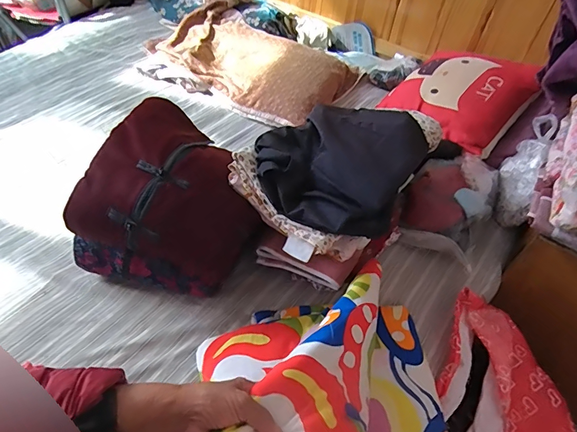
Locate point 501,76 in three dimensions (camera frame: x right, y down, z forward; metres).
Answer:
(0.522, -0.343, 0.964)

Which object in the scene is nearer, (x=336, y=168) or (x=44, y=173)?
(x=336, y=168)

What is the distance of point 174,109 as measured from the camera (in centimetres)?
76.0

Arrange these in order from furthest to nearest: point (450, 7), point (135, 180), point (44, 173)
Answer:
point (450, 7) > point (44, 173) > point (135, 180)

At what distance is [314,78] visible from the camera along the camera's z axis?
3.605 feet

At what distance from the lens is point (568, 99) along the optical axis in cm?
71.9

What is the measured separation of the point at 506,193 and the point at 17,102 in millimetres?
1288

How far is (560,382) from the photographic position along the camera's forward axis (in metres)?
0.908

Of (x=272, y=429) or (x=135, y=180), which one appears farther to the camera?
(x=135, y=180)

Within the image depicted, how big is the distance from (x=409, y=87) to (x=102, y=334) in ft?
3.072

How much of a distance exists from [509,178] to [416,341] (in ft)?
1.473

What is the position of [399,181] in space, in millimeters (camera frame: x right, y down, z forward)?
(177, -55, 627)

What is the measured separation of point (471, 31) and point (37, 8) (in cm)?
155.3

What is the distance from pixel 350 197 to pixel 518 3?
33.08 inches

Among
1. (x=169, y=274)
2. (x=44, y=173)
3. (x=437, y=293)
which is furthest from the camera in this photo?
(x=44, y=173)

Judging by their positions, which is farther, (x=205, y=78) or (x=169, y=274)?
(x=205, y=78)

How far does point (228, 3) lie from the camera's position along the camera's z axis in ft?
4.288

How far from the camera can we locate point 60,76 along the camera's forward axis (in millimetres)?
1184

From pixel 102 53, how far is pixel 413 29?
996 mm

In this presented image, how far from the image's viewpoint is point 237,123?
3.569 ft

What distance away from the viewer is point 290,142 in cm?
71.3

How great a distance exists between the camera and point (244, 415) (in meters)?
0.405

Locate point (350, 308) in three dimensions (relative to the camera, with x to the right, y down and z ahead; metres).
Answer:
(0.087, 0.129, 0.550)
